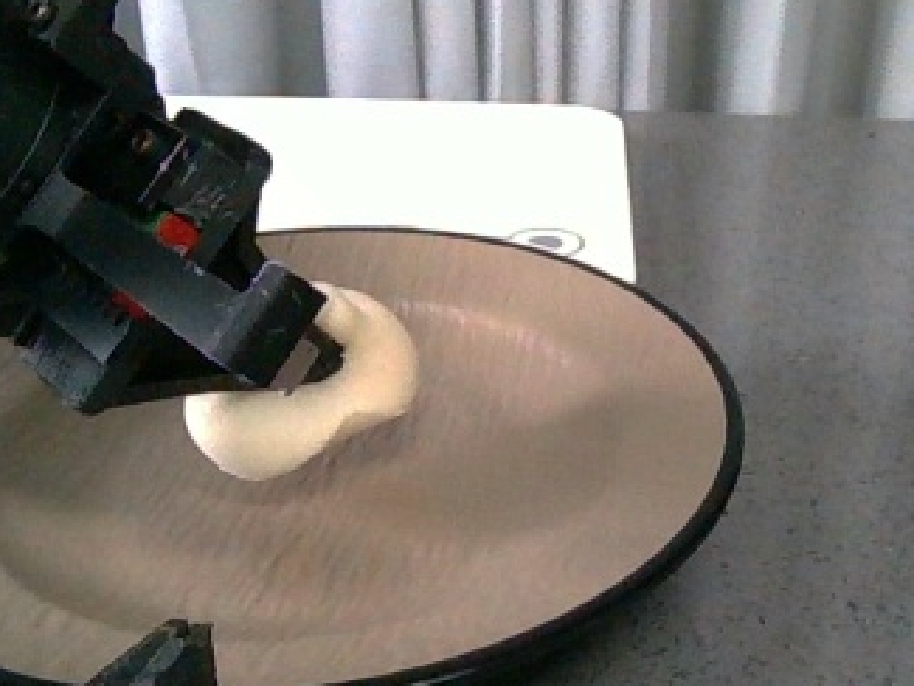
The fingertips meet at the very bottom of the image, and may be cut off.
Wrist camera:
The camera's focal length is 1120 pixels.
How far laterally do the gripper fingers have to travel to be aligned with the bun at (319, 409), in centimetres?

Left by 6.9 centimetres

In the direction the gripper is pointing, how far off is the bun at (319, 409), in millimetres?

172 millimetres

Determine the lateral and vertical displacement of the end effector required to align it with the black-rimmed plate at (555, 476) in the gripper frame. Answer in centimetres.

Left by 0.9 centimetres / down by 9.7 centimetres

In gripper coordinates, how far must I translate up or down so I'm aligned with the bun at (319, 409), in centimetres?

Down by 7.5 centimetres

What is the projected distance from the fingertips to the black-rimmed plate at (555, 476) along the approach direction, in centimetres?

17.4 centimetres

